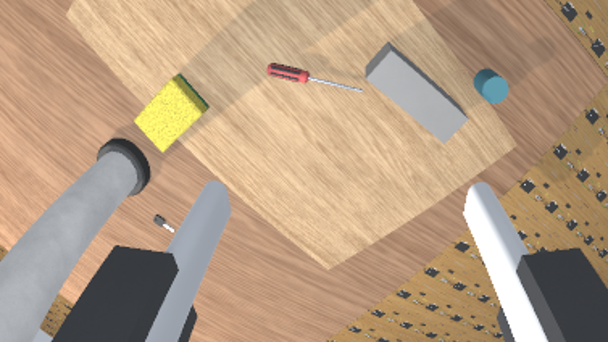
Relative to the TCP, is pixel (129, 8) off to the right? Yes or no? No
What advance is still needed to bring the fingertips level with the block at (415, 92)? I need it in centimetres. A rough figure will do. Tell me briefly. 24 cm.
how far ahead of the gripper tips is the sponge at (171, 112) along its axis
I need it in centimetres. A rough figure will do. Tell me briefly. Around 27 cm forward.
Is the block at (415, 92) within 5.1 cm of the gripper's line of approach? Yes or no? No
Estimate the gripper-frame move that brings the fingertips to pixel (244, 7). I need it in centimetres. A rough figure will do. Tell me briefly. 12 cm left, 5 cm up and 29 cm forward from the fingertips.
